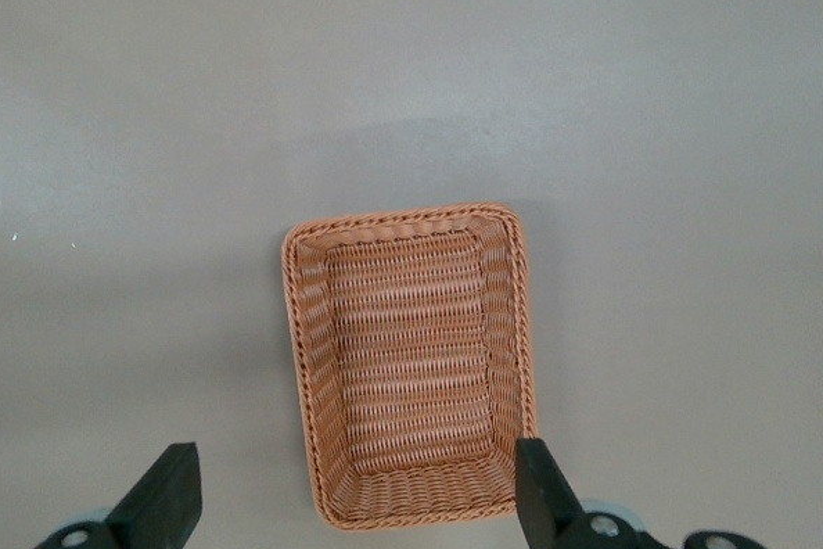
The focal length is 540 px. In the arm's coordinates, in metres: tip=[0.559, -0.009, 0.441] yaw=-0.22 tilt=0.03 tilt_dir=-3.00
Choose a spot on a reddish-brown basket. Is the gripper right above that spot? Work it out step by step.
Reddish-brown basket: pixel (408, 307)
Spot straight below the gripper: (390, 259)
Offset right in the image ≈ 0.018 m
Offset up in the image ≈ -0.054 m
Image right, in the arm's axes = (cos(yaw), sin(yaw)) = (cos(-0.22), sin(-0.22)) = (0.976, -0.218)
Image up, in the arm's axes = (-sin(yaw), cos(yaw)) = (0.218, 0.976)
Move = offset right × image right + offset up × image up = 0.018 × (0.976, -0.218) + (-0.054) × (0.218, 0.976) = (0.006, -0.057) m
Goal = tip + move = (0.559, -0.009) + (0.006, -0.057) = (0.565, -0.066) m
Length of the move = √(0.006² + (-0.057)²) = 0.057 m
Lined up (within 0.02 m)? 0.057 ≥ 0.02, so no
